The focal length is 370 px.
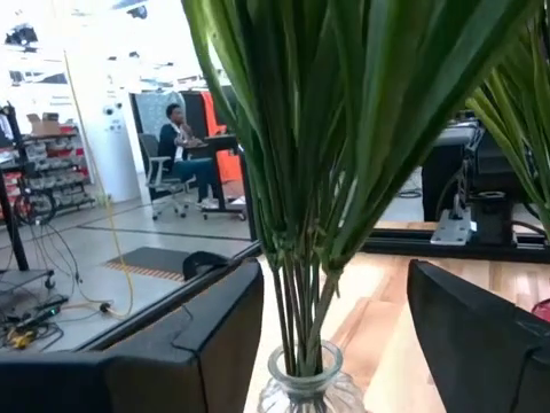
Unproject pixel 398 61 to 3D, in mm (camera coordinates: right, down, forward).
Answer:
(29, -34, 85)

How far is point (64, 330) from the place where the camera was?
2.309 m

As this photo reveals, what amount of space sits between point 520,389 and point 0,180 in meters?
3.439

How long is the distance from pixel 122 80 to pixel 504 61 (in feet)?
20.268

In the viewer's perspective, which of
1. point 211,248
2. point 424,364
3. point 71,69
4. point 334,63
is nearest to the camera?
point 334,63

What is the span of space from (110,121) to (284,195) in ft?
20.409

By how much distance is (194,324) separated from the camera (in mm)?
68

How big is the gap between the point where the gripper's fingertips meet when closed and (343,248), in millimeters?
10

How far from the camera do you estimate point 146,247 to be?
12.411 feet

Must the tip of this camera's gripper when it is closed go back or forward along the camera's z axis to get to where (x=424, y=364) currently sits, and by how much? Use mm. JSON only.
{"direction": "forward", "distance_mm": 205}

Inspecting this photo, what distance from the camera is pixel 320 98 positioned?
0.326 ft

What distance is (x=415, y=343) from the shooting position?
1.130 ft

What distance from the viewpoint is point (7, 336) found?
2272mm

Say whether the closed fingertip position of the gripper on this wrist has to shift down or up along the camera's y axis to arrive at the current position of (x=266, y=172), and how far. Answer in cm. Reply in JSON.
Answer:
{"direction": "up", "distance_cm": 3.0}

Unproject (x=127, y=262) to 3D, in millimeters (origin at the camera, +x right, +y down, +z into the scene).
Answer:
(-1300, 495, 3396)

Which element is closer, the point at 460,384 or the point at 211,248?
the point at 460,384

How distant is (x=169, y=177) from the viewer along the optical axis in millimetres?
5357

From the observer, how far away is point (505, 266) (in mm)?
470

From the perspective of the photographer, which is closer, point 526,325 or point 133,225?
point 526,325

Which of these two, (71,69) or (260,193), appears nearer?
(260,193)

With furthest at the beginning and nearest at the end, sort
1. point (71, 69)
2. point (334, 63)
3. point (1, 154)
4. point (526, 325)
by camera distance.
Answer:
point (71, 69), point (1, 154), point (334, 63), point (526, 325)

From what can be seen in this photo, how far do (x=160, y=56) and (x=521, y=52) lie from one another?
6136 mm

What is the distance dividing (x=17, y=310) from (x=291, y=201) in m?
3.145

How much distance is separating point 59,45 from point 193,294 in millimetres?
5985

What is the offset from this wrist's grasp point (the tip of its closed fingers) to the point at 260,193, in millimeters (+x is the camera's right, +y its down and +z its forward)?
(-23, -24, 4)

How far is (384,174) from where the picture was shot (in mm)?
102

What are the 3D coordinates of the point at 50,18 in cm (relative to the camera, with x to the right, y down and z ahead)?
(-297.1, -249.6, 516.9)
